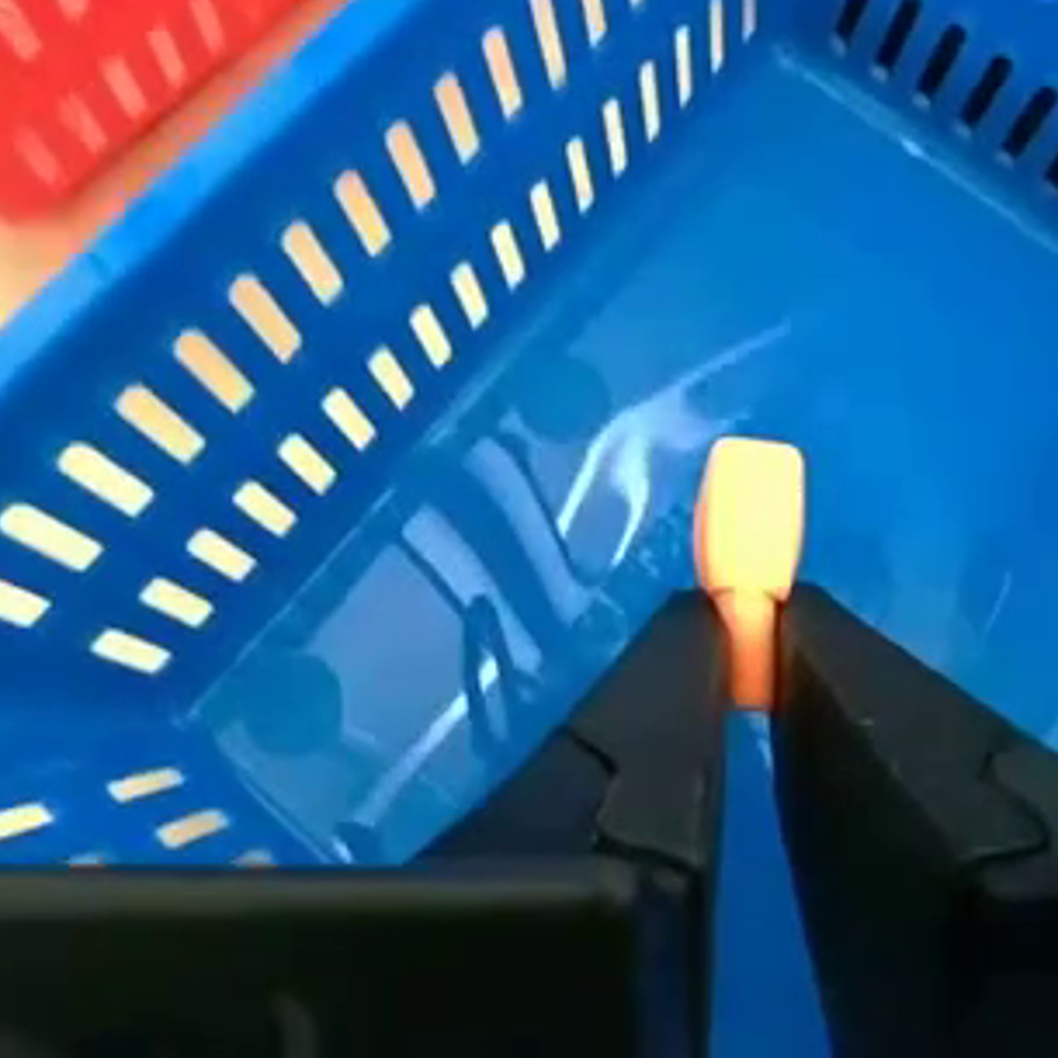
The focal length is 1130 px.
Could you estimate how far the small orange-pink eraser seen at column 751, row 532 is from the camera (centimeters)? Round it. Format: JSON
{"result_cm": 11}

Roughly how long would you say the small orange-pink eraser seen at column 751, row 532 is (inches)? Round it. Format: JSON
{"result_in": 1}

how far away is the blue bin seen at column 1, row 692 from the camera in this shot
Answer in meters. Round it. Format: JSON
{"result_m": 0.11}

